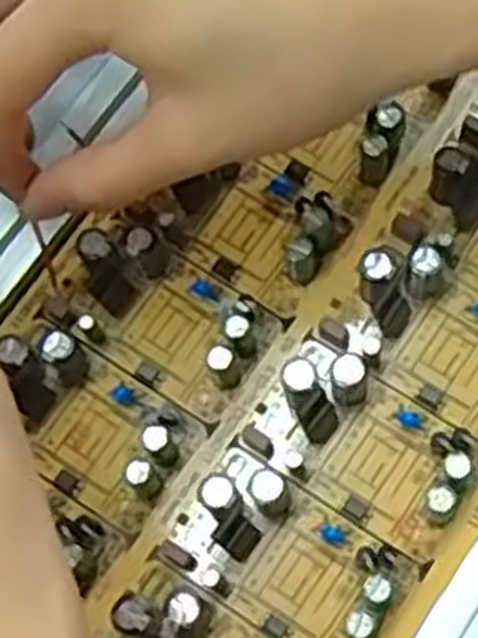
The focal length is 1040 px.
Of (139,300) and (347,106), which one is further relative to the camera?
(139,300)

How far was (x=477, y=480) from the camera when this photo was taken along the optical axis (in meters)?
0.279

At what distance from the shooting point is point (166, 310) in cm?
30.8

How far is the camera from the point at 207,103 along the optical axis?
23.7 cm

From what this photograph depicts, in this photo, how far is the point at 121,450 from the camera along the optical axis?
0.965 feet

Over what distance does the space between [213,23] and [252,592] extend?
5.71 inches

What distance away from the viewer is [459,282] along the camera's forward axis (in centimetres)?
30.0

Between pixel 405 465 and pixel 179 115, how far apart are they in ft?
0.372

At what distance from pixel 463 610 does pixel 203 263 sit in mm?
126

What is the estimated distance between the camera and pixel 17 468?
19.2cm

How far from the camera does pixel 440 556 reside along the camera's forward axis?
0.273 m

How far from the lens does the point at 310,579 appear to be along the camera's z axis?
27.5 centimetres

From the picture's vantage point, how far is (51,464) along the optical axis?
0.294 m

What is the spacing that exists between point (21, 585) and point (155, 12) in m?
0.123

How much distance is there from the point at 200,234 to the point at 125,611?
11.4 centimetres

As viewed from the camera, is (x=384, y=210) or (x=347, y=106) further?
(x=384, y=210)

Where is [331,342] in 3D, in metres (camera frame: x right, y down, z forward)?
(0.027, 0.007, 0.298)

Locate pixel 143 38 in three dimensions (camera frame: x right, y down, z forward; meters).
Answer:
(-0.020, -0.060, 0.232)

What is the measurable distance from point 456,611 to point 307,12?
5.92 inches

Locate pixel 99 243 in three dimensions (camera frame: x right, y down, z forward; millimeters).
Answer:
(-39, -21, 298)
